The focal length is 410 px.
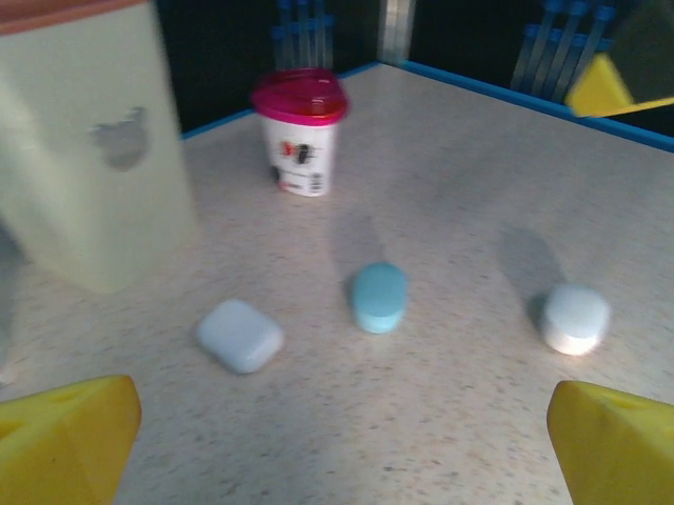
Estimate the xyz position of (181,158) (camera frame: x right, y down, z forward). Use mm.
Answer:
(-135, -81, 354)

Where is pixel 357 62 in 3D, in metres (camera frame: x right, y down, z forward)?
(0.040, -0.366, 0.789)

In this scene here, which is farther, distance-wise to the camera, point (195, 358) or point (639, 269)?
point (639, 269)

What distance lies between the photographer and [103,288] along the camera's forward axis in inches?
13.18

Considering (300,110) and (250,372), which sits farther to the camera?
(300,110)

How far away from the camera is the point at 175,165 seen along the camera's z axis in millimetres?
345

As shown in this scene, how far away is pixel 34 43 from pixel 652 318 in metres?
0.47

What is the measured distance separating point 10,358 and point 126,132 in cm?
18.4

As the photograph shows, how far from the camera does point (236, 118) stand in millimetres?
609

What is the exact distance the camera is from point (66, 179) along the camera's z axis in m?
0.27

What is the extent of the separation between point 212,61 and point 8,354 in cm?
43.8

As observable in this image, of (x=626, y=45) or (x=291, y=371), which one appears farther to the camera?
(x=291, y=371)

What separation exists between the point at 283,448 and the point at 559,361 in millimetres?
208

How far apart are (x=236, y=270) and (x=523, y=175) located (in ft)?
1.17

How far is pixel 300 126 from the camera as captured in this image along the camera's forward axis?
38.1 cm

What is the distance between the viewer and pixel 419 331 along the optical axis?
319 millimetres

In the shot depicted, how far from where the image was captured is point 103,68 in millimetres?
257

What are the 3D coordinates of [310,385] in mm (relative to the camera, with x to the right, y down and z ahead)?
(-18, 92, 283)

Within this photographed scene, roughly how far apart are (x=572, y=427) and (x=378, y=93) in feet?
2.17

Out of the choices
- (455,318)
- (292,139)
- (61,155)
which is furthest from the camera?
(292,139)

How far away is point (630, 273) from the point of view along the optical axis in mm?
370

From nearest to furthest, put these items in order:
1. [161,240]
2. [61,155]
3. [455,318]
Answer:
1. [61,155]
2. [455,318]
3. [161,240]

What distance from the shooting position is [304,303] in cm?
33.7
